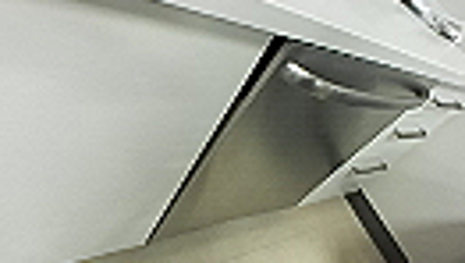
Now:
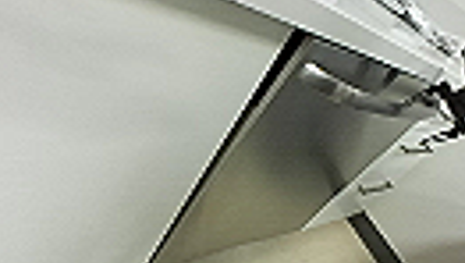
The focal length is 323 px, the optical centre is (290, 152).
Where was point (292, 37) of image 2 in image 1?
[274, 40]
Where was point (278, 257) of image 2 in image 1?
[275, 229]
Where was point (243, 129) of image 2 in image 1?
[234, 120]
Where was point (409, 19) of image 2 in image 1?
[411, 4]
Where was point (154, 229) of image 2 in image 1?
[157, 203]
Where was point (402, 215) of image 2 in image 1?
[396, 194]
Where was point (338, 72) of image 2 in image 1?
[323, 72]
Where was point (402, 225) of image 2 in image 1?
[395, 204]
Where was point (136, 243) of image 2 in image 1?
[142, 215]
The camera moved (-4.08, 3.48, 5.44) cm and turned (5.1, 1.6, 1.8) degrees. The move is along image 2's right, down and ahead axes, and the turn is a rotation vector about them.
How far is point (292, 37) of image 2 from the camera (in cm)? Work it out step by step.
Same point in image 1: (274, 40)
Lens distortion: small
With the camera's turn undone = (274, 40) rotated by (-5.1, -1.6, -1.8) degrees = (262, 72)
Parallax in y = 72 - 37 = 35 px
Pixels from centre = 72 - 152 = -80 px
Depth = (focal length * move down - pixels from centre * move ahead) / parallax = (323 * 3.48 - (-80) * 5.44) / 35 = (1124.04 - (-435.2)) / 35 = 1559.24 / 35 = 44.5 cm
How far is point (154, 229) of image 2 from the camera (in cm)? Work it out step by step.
Same point in image 1: (157, 203)
Lens distortion: small
With the camera's turn undone = (157, 203) rotated by (-5.1, -1.6, -1.8) degrees = (146, 238)
Parallax in y = 238 - 229 = 9 px, too small to triangulate
Depth ~ 70.1 cm
